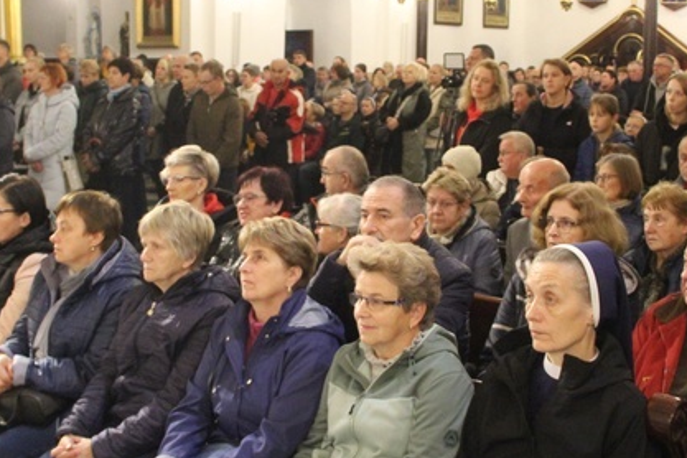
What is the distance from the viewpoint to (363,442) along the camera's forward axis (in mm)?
2716

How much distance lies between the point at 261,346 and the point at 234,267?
110 centimetres

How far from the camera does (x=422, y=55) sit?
17444 mm

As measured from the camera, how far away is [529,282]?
2.46m

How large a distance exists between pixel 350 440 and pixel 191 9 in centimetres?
1254

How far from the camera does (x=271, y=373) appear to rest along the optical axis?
118 inches

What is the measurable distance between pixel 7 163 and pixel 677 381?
19.2ft

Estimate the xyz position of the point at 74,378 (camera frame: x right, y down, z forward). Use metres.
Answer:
(-0.84, 0.47, 3.45)

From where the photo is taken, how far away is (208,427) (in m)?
3.14

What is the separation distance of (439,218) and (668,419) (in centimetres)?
201

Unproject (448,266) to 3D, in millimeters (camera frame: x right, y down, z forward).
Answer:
(341, 120, 3515)

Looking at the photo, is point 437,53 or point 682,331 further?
point 437,53

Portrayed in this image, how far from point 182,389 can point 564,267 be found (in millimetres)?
1343

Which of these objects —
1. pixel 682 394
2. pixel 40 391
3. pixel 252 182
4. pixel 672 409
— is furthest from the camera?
pixel 252 182

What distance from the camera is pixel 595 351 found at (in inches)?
95.5

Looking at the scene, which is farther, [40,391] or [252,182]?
[252,182]

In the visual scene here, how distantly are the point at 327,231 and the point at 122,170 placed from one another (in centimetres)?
455

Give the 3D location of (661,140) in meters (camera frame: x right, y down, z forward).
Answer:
(1.81, -0.50, 6.16)

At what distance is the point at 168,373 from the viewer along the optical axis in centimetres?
332

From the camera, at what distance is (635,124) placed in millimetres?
7828

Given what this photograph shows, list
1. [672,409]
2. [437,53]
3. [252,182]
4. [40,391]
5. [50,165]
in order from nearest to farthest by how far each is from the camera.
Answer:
1. [672,409]
2. [40,391]
3. [252,182]
4. [50,165]
5. [437,53]

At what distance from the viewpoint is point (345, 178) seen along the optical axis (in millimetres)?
4721
